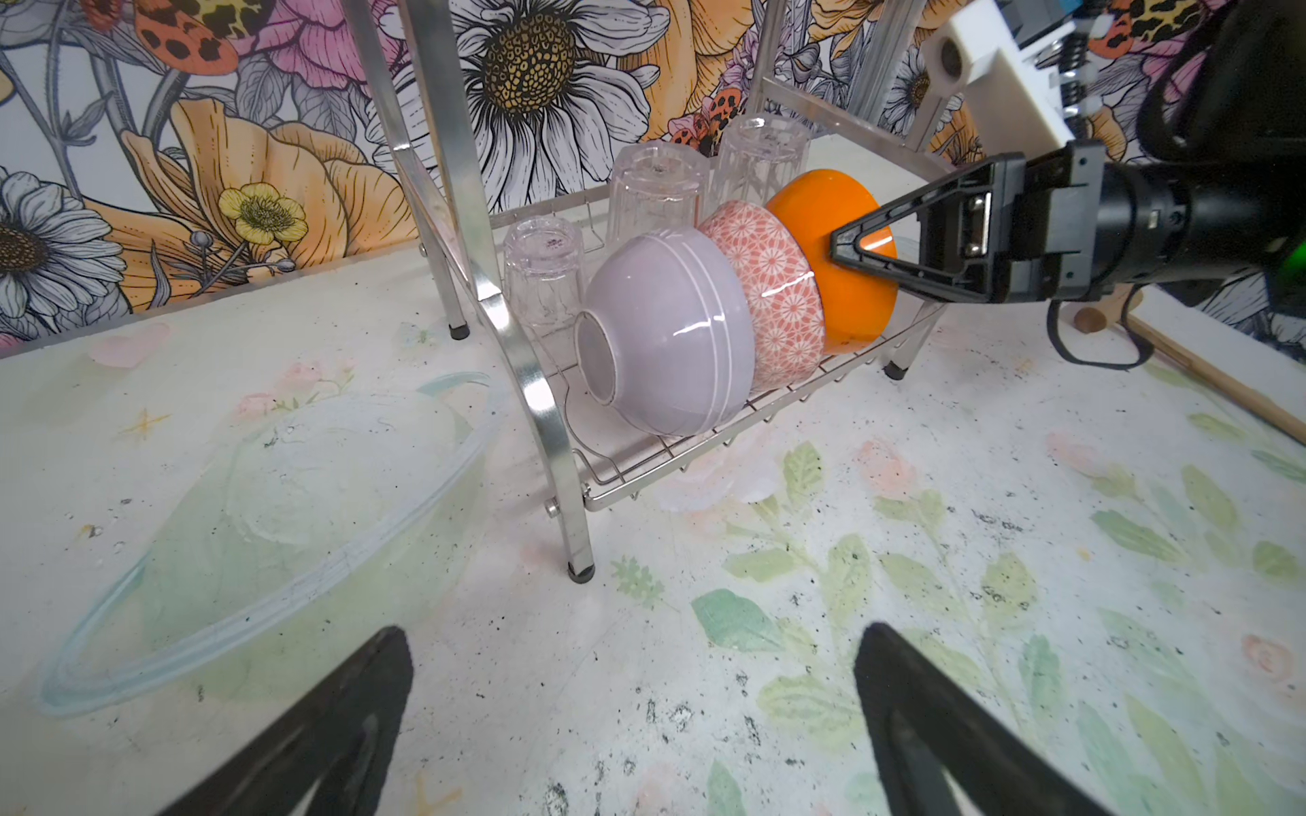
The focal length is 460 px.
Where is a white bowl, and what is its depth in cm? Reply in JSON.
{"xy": [664, 324], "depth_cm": 22.1}
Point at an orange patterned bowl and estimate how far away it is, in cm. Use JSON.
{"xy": [764, 253], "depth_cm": 24.4}
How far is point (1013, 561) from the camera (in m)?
0.299
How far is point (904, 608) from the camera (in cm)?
27.8
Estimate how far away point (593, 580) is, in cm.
27.9
